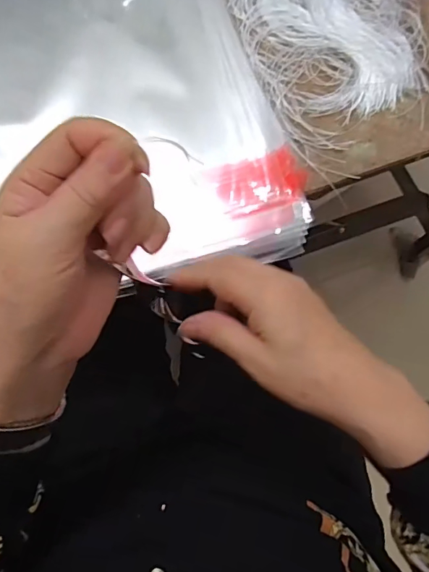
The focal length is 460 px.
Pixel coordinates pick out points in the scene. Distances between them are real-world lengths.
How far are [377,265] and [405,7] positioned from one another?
82.7cm

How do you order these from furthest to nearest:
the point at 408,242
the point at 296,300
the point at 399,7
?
the point at 408,242, the point at 399,7, the point at 296,300

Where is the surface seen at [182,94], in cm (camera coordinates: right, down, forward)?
(-2.8, -16.9, 39.0)

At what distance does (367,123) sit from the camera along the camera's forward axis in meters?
0.39

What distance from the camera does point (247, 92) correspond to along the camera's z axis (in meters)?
0.38

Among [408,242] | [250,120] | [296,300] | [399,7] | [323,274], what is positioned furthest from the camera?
[323,274]

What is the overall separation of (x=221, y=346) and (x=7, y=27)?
35.2cm

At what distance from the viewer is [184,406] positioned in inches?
15.97

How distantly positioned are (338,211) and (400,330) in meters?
0.34

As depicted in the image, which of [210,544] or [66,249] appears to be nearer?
[66,249]

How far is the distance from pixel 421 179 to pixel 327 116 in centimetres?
77.2

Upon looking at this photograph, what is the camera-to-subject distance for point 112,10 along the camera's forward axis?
16.28 inches

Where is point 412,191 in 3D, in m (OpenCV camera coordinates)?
(0.421, -0.205, 0.997)

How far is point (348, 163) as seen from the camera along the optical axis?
0.38 meters

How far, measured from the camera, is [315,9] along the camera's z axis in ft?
1.34

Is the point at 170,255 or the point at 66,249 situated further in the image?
the point at 170,255

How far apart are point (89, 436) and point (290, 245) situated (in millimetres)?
219

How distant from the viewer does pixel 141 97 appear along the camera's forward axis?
388mm

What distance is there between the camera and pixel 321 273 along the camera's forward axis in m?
1.31

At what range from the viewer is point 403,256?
3.672 feet

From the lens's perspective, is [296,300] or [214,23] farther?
[214,23]

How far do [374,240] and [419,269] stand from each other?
0.420 feet

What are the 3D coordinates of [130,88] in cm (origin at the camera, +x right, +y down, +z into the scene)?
(-7.5, -17.6, 39.2)
